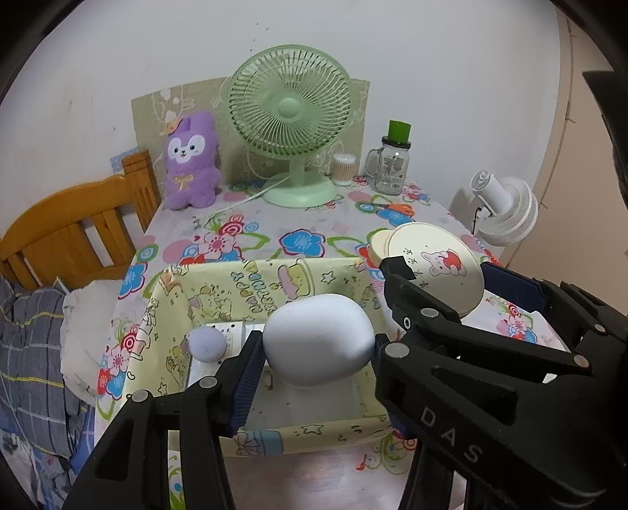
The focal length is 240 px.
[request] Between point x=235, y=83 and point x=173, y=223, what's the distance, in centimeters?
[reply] Approximately 30.3 cm.
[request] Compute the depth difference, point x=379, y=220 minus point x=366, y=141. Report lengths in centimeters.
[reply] Approximately -12.1 cm.
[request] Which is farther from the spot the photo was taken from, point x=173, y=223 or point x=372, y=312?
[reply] Point x=173, y=223.
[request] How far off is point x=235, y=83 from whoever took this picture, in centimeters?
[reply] Approximately 28.2 cm.
